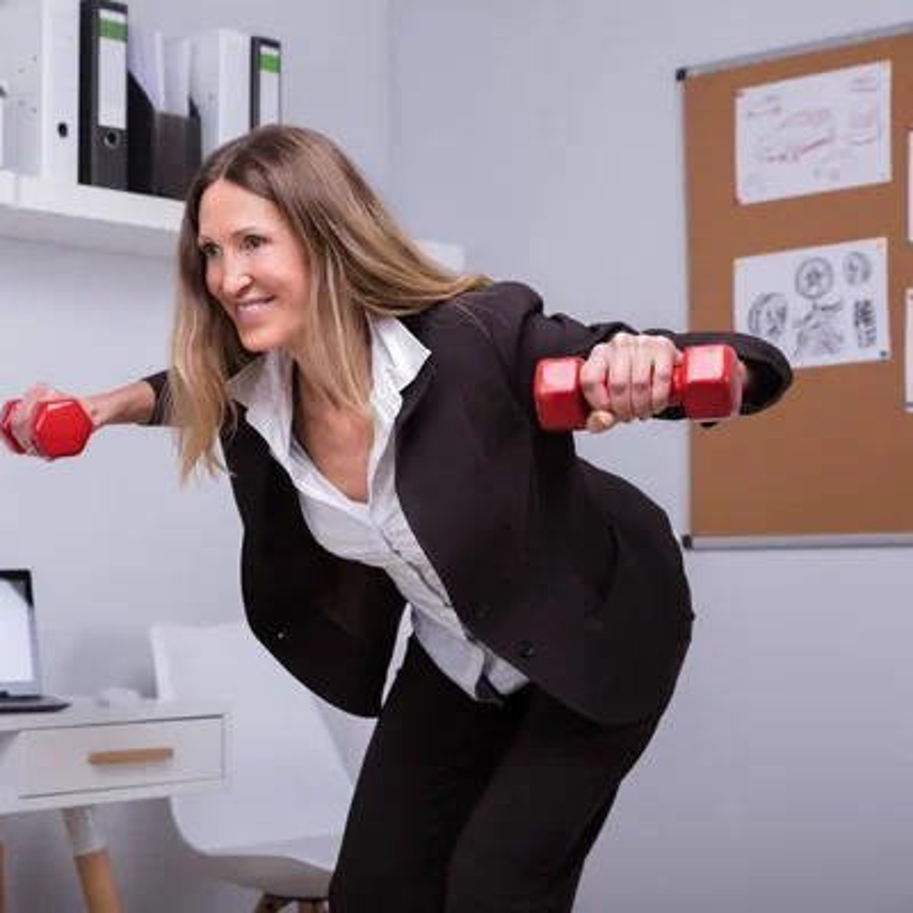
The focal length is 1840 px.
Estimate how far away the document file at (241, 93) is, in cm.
341.6
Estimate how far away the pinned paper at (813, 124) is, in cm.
359.6
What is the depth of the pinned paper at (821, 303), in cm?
356.8
